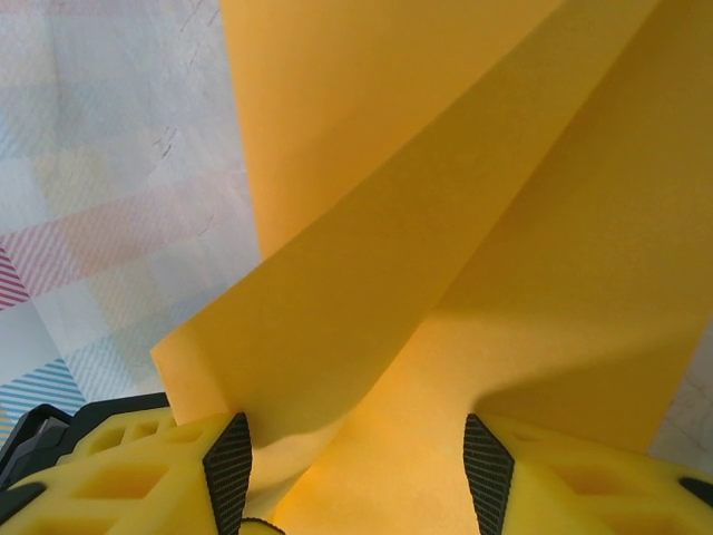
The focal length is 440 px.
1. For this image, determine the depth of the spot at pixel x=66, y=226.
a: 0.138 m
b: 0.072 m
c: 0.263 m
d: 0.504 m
c
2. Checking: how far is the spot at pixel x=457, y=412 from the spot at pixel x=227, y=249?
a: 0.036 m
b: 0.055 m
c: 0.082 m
c
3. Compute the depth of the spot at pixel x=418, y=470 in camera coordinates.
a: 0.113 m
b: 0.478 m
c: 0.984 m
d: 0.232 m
a
